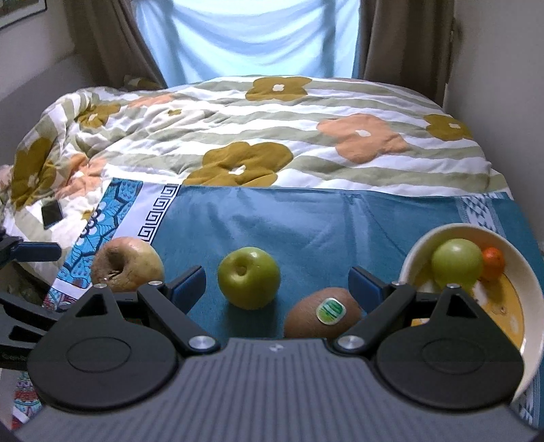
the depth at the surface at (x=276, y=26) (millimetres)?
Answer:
roughly 1151 millimetres
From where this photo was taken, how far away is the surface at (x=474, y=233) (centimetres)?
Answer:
roughly 22.0 centimetres
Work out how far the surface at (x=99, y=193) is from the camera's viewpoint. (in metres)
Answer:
roughly 0.652 metres
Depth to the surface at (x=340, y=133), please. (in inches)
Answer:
roughly 29.5 inches
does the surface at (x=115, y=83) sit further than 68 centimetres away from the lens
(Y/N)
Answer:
Y
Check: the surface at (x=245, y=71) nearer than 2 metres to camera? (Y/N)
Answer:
Y
